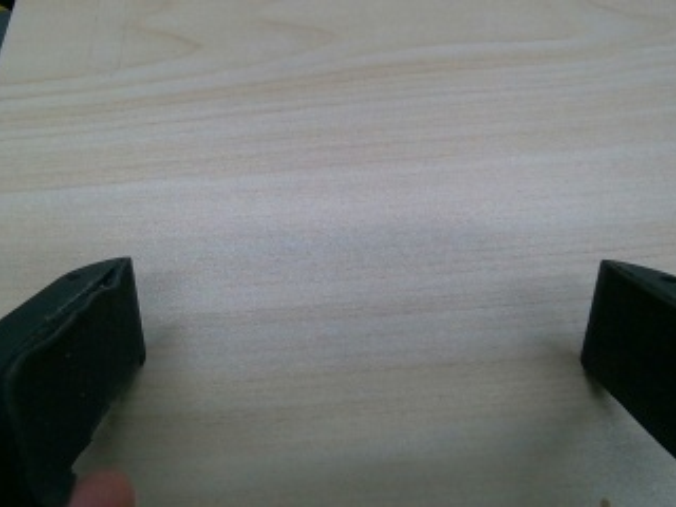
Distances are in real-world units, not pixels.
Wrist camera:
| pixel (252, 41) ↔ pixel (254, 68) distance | 0.5in. |
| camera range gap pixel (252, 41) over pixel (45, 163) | 0.9in. |
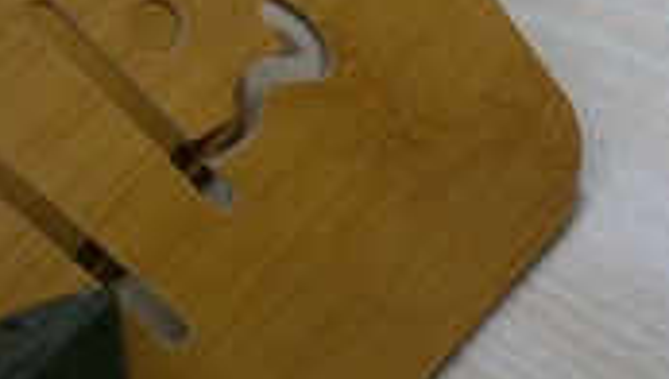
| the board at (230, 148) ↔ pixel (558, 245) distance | 2.1in. |
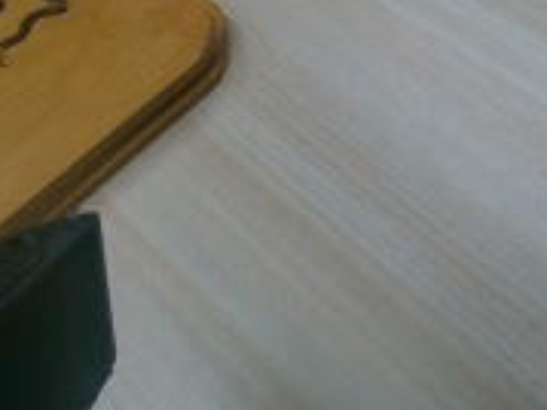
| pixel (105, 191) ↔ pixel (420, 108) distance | 3.1in. |
